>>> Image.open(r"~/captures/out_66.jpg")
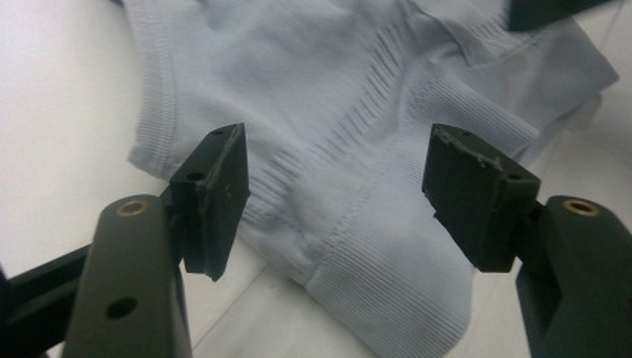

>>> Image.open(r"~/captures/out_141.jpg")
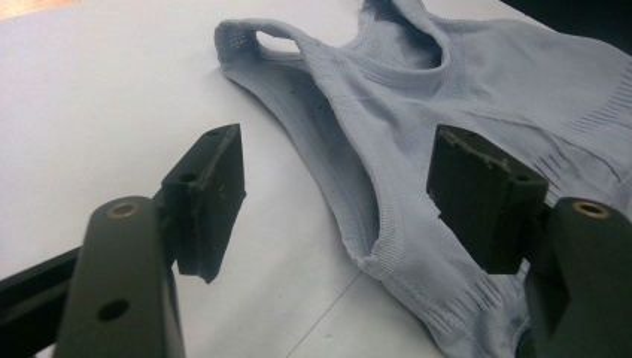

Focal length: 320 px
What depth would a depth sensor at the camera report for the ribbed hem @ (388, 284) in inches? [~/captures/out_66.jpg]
5.3 inches
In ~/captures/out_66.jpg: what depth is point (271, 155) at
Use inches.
5.8 inches
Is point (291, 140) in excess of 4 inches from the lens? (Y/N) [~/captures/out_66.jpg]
Y
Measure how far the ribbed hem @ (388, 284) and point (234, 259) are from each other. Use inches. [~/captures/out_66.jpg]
2.7 inches
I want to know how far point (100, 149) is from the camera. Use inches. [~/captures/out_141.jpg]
7.4 inches
